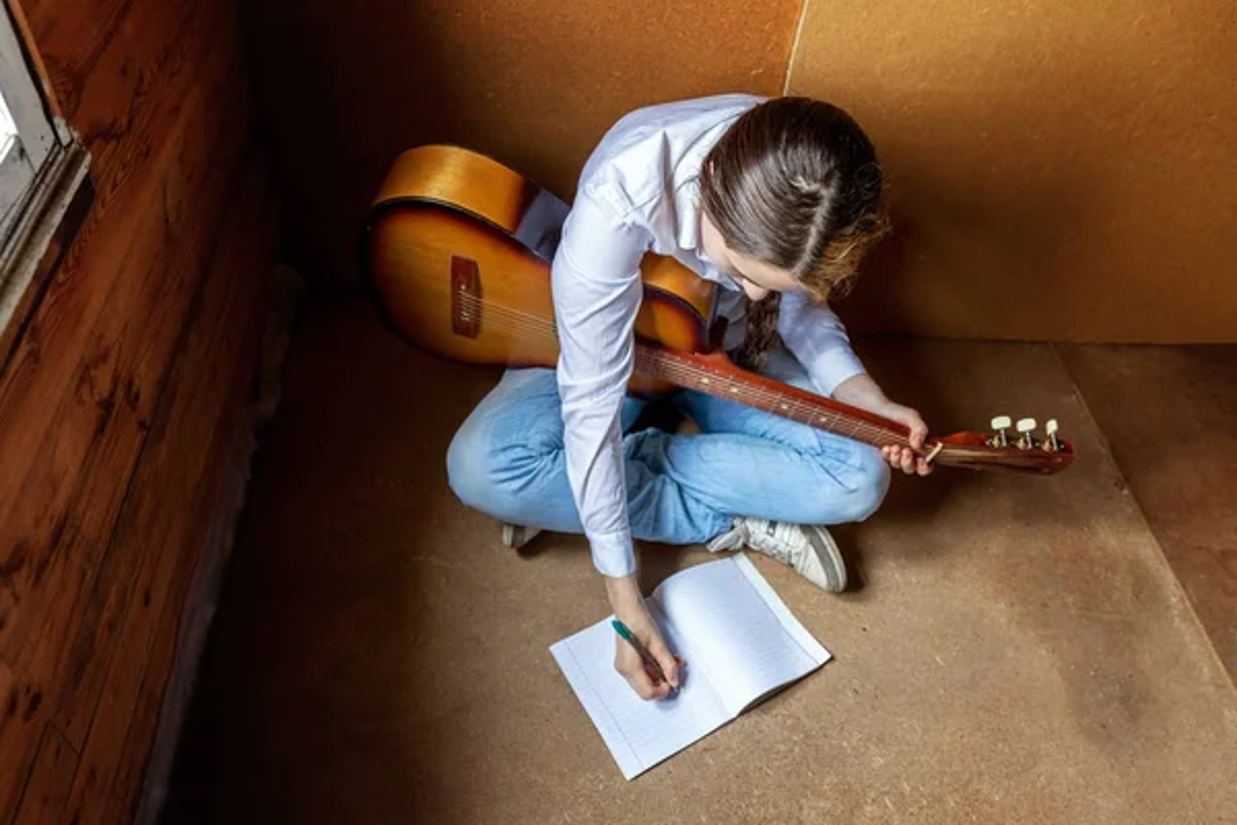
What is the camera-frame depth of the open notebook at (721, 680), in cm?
129.0
